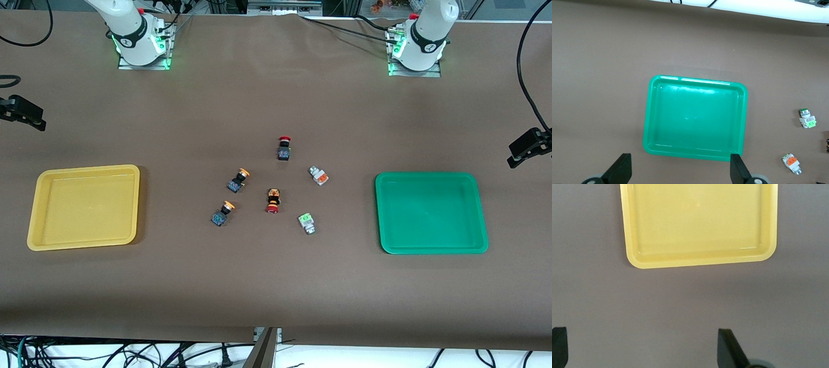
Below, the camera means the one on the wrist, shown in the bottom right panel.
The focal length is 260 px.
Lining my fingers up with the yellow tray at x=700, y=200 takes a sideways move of 10.0 cm right.
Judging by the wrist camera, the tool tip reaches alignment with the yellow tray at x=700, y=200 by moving up.
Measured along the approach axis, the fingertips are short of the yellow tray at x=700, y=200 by 42.0 cm.
